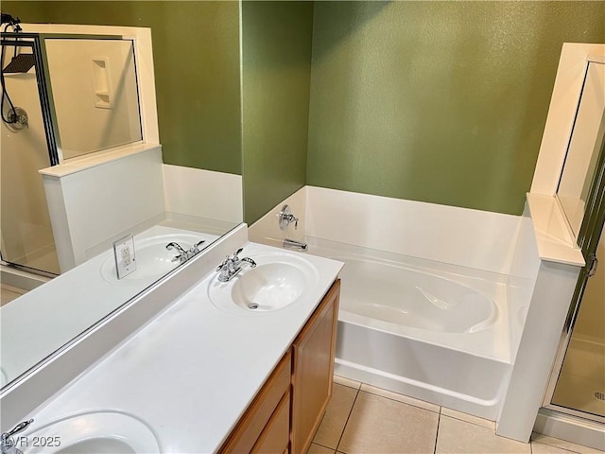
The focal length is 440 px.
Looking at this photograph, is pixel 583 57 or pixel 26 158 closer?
pixel 26 158

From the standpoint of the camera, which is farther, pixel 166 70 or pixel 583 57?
pixel 583 57

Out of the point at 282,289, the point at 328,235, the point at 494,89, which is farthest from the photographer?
the point at 328,235

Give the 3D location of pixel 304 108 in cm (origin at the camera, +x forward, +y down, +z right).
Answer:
(261, -70, 1)

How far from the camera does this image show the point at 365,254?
2.86 metres

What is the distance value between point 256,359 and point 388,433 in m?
1.09

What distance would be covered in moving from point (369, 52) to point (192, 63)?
1177 mm

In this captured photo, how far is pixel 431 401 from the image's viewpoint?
2.19m

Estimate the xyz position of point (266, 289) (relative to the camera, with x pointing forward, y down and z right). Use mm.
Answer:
(1878, 267, -154)

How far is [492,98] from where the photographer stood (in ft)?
7.52

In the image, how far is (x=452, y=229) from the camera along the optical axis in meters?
2.61

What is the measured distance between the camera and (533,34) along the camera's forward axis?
213cm

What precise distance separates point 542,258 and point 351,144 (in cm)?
131

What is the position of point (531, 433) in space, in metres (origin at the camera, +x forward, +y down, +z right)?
(2.05, 0.96, 1.06)

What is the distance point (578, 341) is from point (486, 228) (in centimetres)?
73

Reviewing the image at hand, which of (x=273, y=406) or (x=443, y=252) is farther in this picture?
(x=443, y=252)

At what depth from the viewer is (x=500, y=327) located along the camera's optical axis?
2199 mm

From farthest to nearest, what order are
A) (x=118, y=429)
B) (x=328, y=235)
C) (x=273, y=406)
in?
(x=328, y=235)
(x=273, y=406)
(x=118, y=429)

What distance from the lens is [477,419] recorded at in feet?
6.94

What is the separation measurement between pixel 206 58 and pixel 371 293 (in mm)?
1730

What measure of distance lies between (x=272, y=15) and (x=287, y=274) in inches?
46.0

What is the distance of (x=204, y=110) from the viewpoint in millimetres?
1752

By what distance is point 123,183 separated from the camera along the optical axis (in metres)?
1.37
